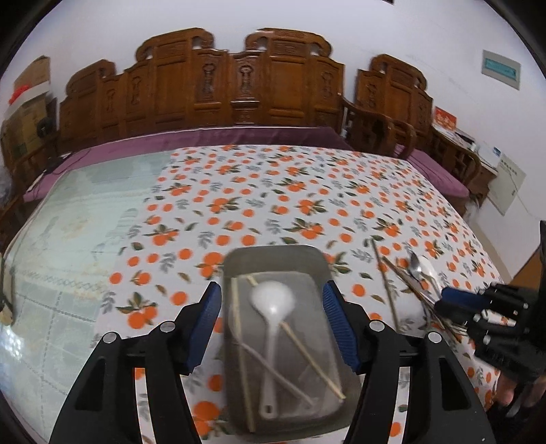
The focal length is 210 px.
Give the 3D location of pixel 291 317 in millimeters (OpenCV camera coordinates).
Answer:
(23, 103, 239)

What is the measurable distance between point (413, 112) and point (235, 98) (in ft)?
4.167

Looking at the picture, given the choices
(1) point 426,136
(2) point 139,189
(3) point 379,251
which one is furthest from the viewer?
(1) point 426,136

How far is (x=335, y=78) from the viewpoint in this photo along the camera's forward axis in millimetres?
1000

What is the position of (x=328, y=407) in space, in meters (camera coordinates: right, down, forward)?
(0.060, 0.188, 0.161)

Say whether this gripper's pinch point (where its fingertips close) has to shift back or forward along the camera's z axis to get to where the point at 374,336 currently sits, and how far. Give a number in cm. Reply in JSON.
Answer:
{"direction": "back", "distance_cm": 6.5}

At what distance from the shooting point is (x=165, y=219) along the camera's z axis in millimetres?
348

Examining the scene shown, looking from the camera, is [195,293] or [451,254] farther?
[451,254]

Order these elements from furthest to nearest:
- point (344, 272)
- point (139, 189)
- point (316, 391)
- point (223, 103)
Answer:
point (223, 103)
point (139, 189)
point (344, 272)
point (316, 391)

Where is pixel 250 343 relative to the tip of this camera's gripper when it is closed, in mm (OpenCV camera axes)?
(-24, 91, 82)

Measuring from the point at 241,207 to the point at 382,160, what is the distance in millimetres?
554

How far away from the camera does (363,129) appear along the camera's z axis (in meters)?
0.868

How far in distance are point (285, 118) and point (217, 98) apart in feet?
1.373

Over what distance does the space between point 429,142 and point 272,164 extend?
4.896 feet

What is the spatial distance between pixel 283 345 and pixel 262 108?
1.215 m

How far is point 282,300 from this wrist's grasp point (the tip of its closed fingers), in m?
0.116

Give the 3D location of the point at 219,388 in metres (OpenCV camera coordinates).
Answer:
(-0.056, 0.165, 0.173)

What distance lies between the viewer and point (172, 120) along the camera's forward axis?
1036mm

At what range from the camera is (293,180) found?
1.530 feet

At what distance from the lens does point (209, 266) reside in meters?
0.287

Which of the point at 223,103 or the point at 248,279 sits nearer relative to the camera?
the point at 248,279

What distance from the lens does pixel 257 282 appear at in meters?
0.271

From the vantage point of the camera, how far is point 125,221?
0.342m

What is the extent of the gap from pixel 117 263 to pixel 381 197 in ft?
1.844

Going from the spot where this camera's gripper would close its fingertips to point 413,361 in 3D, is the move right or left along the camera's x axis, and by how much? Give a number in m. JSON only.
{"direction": "right", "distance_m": 0.054}

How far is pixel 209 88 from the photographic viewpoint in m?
0.975
